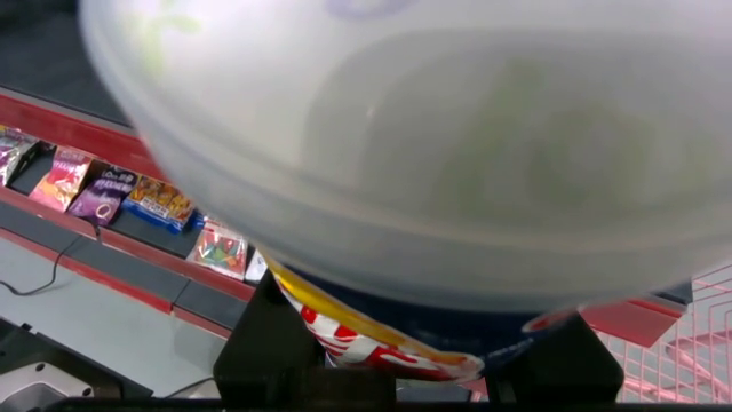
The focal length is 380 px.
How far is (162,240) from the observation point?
2.495ft

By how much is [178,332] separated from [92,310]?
1.051ft

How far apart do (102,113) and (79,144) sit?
43 mm

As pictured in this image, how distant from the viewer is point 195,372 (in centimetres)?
110.3

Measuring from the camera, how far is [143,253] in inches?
30.76

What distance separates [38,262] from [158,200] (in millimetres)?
901

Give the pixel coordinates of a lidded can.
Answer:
(413,172)

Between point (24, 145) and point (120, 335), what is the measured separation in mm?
617

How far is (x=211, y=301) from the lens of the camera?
1.12 m

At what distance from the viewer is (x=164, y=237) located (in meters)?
0.76

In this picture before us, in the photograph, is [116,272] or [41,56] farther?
[116,272]

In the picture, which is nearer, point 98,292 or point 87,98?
point 87,98

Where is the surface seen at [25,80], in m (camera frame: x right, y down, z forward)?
(-0.371, -0.140, 0.414)

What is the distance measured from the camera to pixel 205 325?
3.679 ft

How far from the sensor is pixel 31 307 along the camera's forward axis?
1238 millimetres

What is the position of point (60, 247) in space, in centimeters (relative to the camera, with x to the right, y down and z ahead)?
(-100.0, 13.4, 123.8)

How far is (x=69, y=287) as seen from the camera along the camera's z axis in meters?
1.26

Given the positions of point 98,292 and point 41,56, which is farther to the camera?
point 98,292
